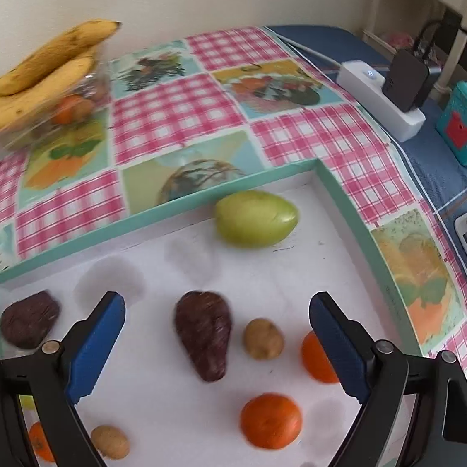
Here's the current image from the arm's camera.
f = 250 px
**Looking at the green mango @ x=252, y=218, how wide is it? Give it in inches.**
1.4 inches

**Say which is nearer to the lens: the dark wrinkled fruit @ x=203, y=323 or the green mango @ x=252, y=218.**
The dark wrinkled fruit

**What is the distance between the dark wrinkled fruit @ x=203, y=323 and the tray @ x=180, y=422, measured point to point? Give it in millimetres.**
72 millimetres

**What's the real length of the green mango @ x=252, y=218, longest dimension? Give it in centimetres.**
5.1 centimetres

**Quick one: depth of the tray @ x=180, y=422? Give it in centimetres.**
12.0 centimetres

